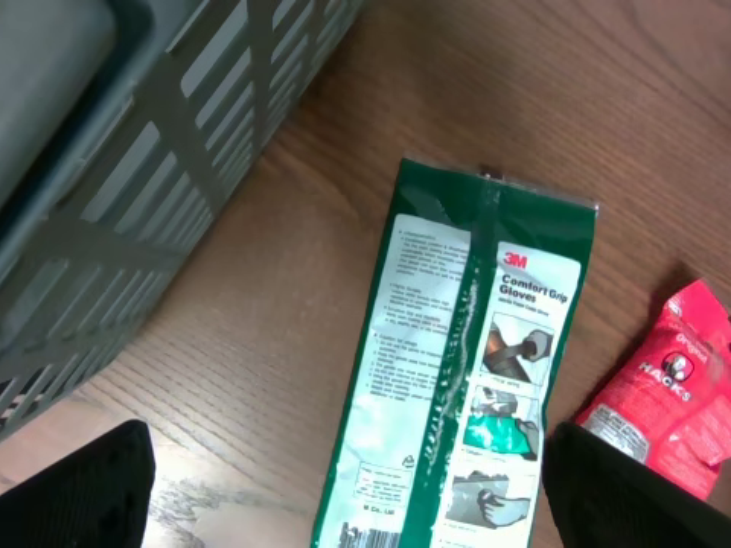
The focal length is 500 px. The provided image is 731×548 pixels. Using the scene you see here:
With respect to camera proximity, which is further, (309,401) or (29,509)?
(309,401)

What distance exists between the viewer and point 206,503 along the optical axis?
302mm

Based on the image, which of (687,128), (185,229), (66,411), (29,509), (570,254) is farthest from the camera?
(687,128)

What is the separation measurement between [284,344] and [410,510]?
0.129m

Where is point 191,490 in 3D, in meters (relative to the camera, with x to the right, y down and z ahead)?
(-0.109, 0.135, 0.302)

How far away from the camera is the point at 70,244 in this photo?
11.9 centimetres

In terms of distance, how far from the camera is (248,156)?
27.0 cm

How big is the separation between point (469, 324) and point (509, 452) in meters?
0.083

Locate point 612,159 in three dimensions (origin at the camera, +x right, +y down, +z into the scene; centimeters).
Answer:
(17.6, -8.2, 35.9)

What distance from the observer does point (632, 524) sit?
0.231 feet

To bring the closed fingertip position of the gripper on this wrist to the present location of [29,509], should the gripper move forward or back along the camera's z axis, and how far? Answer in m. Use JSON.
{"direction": "back", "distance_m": 0.034}

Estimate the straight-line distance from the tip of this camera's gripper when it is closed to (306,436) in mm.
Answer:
232

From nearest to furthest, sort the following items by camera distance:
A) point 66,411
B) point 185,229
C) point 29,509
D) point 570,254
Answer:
1. point 29,509
2. point 185,229
3. point 66,411
4. point 570,254

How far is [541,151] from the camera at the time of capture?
35.2cm

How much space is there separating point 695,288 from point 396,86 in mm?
240

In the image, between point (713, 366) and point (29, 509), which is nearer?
point (29, 509)

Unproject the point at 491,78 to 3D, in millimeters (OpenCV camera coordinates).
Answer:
(88, -138, 352)

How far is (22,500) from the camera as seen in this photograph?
0.062 metres

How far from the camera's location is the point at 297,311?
1.048ft

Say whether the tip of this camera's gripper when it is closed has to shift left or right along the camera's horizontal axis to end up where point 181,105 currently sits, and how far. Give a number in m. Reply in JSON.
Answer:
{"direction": "left", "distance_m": 0.045}

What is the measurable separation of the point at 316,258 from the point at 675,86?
29.4 cm

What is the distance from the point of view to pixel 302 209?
1.067 ft

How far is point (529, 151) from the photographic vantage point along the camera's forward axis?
1.152 feet

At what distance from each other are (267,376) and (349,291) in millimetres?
76

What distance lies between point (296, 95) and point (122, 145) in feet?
0.639

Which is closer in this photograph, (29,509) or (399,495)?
(29,509)

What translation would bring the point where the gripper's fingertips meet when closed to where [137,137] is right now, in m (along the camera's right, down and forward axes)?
(-0.050, -0.067, 0.022)
